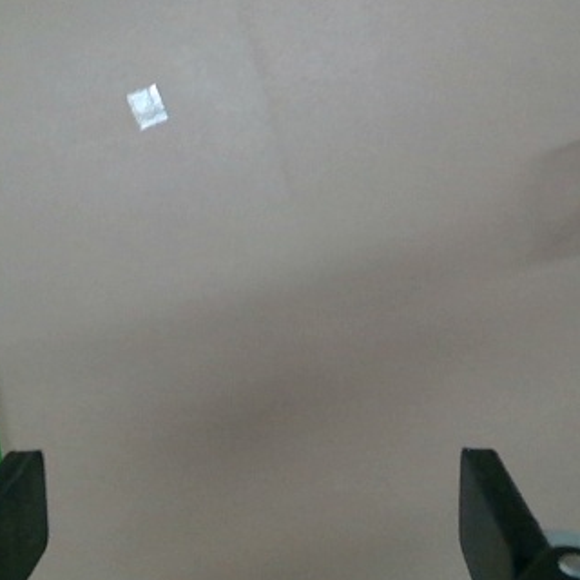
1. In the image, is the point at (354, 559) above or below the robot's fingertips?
below
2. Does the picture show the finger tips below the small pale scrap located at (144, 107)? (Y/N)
Y
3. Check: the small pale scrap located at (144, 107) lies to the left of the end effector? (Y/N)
Y
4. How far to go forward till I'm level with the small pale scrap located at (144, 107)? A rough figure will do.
40 centimeters
